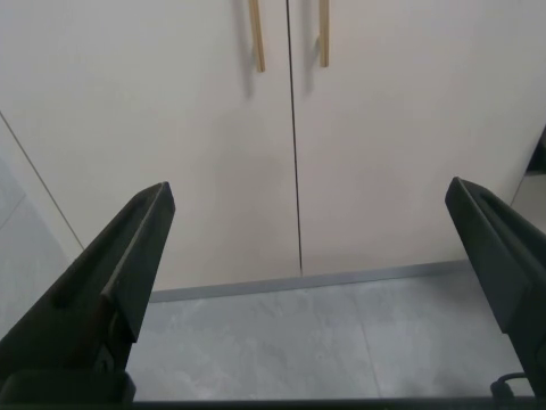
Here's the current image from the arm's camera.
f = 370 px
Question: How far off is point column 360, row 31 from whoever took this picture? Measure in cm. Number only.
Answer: 46.6

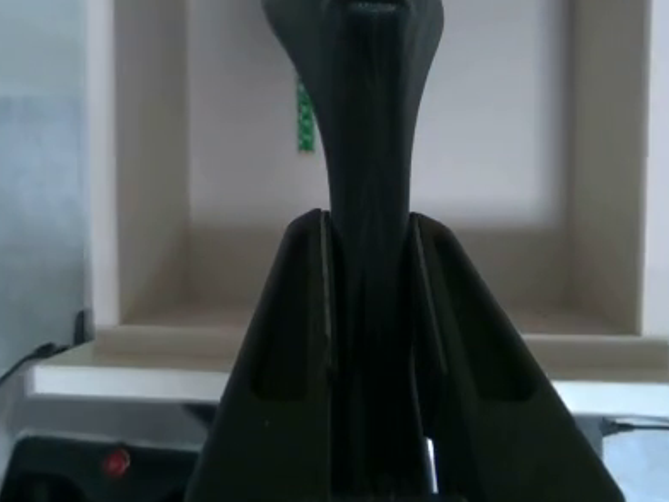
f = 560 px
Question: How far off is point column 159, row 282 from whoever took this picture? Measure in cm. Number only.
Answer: 42.9

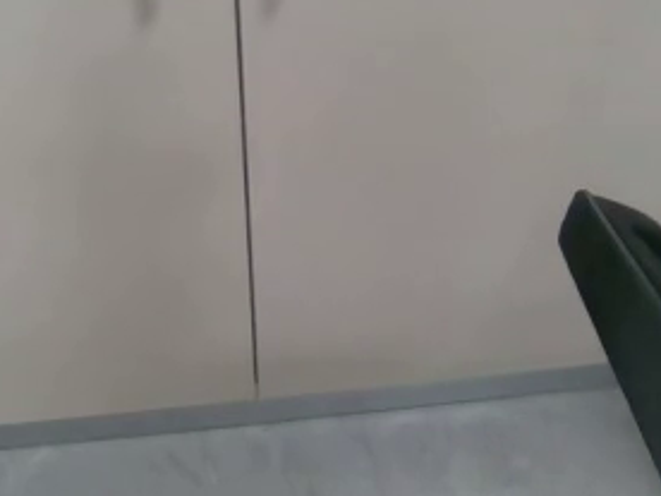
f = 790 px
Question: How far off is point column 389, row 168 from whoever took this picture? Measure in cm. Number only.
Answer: 62.9

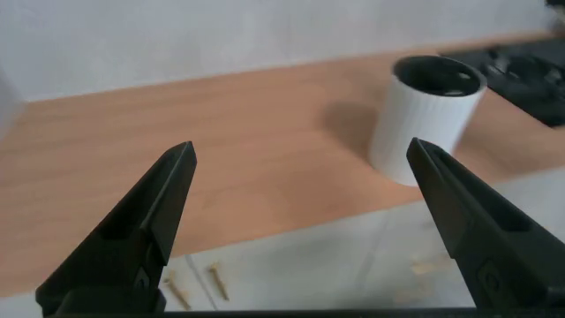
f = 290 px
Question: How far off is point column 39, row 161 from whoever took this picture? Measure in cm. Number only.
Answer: 61.5

